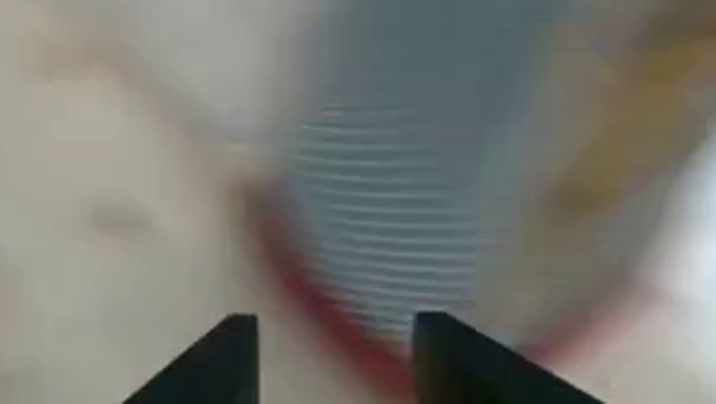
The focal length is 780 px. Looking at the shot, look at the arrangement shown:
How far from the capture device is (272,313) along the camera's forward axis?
11.01 inches

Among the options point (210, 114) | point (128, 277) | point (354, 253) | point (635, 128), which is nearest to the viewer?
point (635, 128)

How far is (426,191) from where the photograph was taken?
19.4cm

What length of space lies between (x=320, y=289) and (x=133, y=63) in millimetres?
134

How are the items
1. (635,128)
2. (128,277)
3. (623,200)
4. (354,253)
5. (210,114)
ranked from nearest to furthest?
(635,128)
(623,200)
(354,253)
(128,277)
(210,114)

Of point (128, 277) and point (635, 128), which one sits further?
point (128, 277)

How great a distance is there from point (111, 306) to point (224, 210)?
56 millimetres

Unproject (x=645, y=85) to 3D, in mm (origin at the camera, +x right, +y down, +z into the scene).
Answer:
(51, -21, 145)

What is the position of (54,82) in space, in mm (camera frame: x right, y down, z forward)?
(-125, -49, 312)

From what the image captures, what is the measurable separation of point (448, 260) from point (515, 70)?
69mm

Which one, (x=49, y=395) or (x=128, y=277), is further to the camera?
(x=128, y=277)

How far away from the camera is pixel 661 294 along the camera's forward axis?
307 millimetres

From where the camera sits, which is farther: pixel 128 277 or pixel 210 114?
pixel 210 114

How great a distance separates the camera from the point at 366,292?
24.6cm

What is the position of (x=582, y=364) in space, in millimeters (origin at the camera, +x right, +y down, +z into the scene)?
(80, 59, 289)

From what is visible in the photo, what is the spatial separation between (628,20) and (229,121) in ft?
0.678

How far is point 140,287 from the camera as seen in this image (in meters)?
0.277

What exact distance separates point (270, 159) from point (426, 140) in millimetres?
136

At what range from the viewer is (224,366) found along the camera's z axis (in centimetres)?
8.5

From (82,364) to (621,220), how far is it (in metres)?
0.178

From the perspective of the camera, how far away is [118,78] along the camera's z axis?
31.7 centimetres

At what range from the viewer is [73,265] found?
27.6cm

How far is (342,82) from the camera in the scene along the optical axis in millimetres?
198
